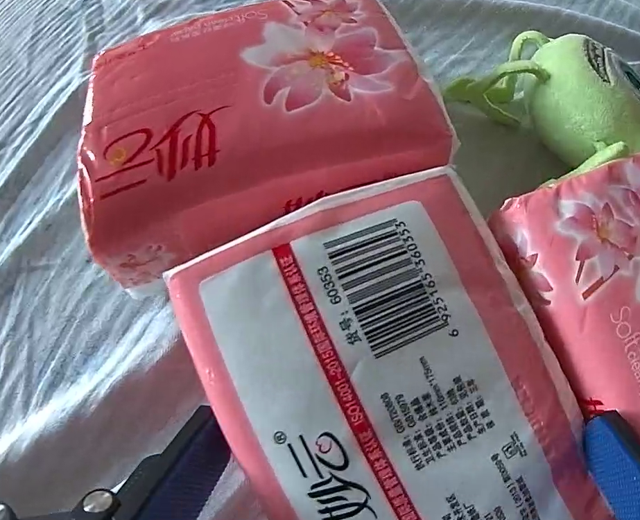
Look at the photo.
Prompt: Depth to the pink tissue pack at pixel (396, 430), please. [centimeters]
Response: ~8.8 centimeters

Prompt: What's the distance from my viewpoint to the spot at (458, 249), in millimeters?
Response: ~101 millimeters

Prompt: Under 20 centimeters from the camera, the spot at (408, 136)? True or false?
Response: true

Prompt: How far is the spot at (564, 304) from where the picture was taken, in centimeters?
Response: ~9.9 centimeters

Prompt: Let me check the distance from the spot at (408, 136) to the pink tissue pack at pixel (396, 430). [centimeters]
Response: ~8.0 centimeters

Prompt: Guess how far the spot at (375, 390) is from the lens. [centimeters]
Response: ~9.1 centimeters

